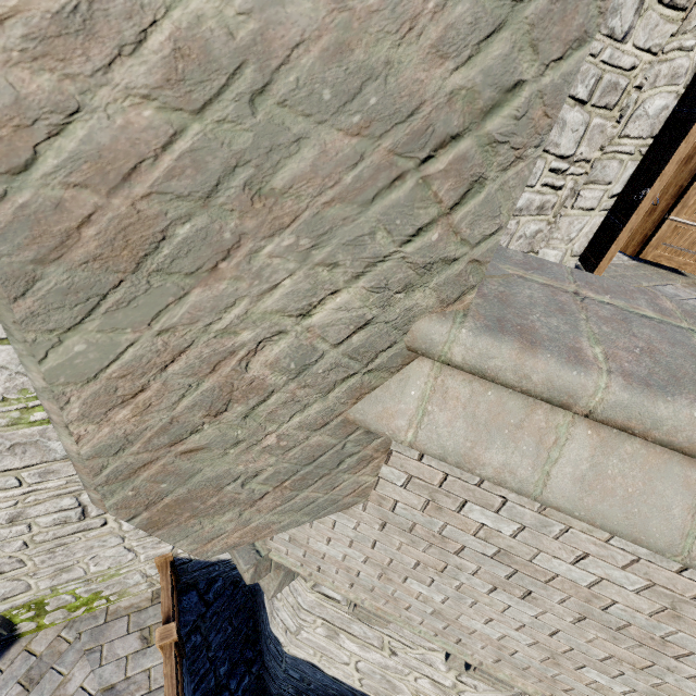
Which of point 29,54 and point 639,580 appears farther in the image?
point 639,580

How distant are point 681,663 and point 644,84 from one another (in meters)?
4.63

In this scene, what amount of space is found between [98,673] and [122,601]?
2.96ft

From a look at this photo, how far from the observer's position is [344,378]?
45.6 inches

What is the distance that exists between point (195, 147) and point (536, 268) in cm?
155

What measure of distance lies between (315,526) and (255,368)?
1746mm

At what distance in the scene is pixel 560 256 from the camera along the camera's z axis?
14.0 ft

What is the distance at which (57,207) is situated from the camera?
1.88ft

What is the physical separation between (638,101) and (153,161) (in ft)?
15.7

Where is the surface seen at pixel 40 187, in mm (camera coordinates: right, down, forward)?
(-484, -253, 548)

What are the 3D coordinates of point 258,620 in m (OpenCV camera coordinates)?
(-2.22, 6.73, 8.60)

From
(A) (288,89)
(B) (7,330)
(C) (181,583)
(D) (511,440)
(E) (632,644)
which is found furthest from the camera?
(C) (181,583)

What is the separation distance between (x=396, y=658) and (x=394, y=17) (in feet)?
19.7

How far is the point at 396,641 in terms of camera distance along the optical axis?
4156mm

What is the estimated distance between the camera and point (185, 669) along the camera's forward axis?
6.33 meters

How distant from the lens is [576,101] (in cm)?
328

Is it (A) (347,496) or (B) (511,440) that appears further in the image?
(A) (347,496)

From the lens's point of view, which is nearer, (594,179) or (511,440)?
(511,440)

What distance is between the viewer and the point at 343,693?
21.1 ft

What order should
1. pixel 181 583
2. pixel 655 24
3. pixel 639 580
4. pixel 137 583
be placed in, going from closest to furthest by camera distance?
pixel 639 580, pixel 655 24, pixel 137 583, pixel 181 583

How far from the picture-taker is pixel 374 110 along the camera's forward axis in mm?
673

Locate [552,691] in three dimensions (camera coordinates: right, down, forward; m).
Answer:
(1.38, 2.31, 2.34)

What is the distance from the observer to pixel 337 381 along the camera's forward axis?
115 centimetres
